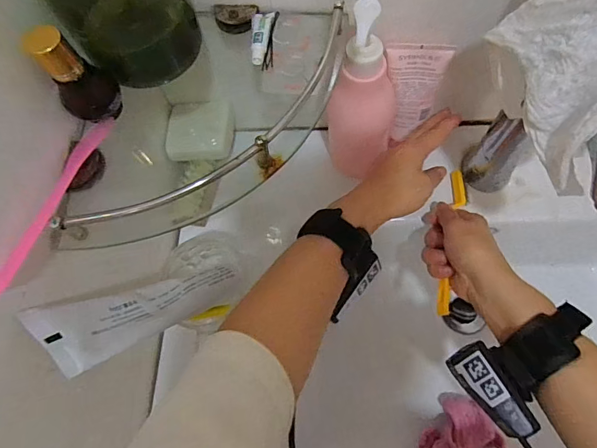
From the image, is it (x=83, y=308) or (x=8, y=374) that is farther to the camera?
(x=83, y=308)

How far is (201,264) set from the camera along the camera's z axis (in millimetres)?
424

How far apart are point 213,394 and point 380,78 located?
266mm

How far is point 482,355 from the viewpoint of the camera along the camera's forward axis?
327 millimetres

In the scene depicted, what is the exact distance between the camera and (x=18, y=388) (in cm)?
26.1

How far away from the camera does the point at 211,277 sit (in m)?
0.379

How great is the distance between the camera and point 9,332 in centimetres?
25.2

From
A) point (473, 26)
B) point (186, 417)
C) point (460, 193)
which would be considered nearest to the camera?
point (186, 417)

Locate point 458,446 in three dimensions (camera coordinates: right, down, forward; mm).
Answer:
(178, 242, 474)

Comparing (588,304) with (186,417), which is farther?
(588,304)

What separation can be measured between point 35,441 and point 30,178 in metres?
0.159

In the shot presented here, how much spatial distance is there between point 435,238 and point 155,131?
12.04 inches

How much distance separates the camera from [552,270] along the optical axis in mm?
577

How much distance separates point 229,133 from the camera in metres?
0.459

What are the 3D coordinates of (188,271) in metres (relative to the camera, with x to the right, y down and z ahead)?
(-0.106, 0.043, 0.412)

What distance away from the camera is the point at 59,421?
0.288m

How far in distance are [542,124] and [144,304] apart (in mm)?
310

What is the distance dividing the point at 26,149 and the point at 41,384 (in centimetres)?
14.6

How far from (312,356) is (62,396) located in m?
0.166

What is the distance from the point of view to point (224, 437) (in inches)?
8.16

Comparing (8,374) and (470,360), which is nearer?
(8,374)

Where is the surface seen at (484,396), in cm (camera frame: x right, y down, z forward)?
(14.3, 13.0, 32.2)

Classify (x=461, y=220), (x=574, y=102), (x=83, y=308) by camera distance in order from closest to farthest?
(x=574, y=102) < (x=83, y=308) < (x=461, y=220)
